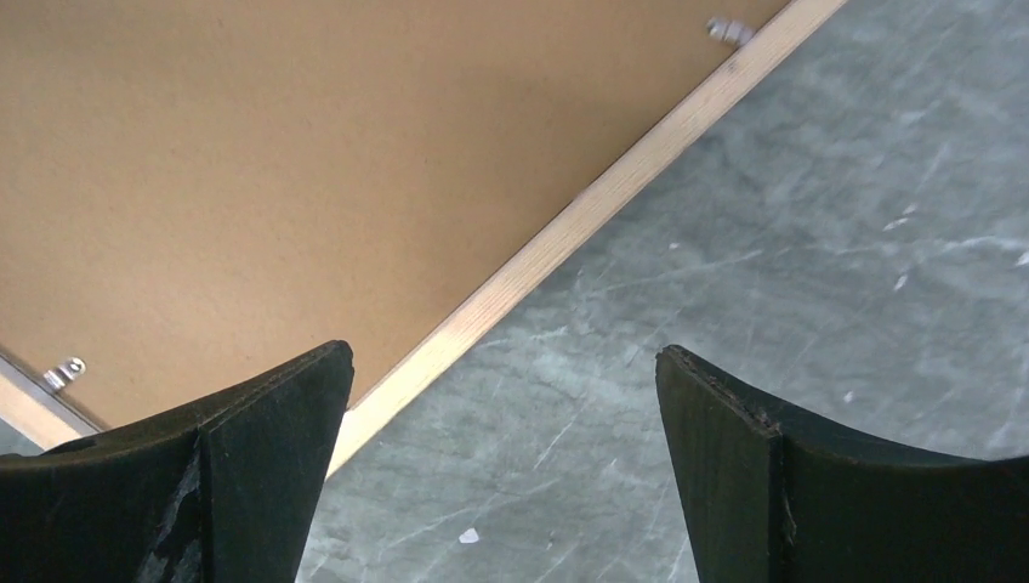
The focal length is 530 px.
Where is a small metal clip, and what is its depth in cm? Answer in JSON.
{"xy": [62, 375], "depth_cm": 22.4}
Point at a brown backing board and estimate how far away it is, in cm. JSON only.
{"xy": [194, 260], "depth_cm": 22.2}
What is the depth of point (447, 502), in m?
0.269
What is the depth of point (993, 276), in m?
0.283
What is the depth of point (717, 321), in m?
0.269
